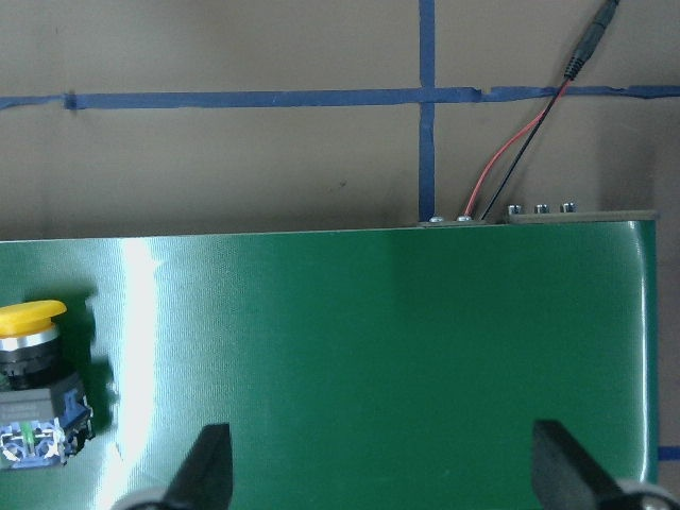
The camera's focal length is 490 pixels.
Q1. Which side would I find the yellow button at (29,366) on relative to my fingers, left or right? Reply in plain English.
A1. In this image, the yellow button at (29,366) sits on the gripper's left.

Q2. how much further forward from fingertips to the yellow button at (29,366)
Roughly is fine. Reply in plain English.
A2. The fingertips would draw even with the yellow button at (29,366) after a forward move of 9 centimeters.

